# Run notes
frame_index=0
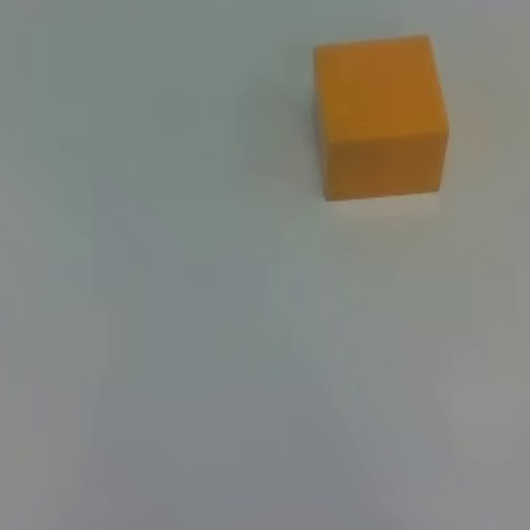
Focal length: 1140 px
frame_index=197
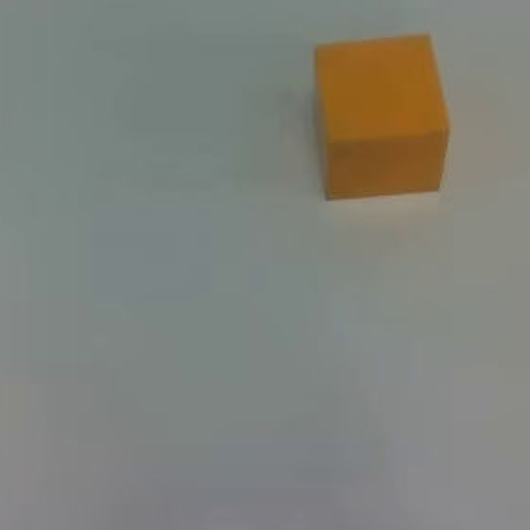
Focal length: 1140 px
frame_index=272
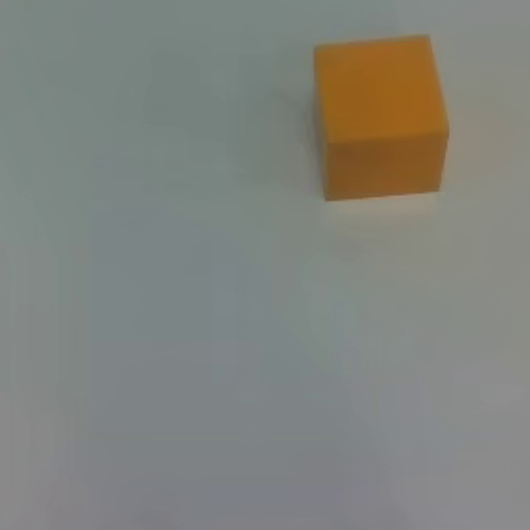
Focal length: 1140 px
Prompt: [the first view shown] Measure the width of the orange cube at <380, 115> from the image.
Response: around 4.0 centimeters

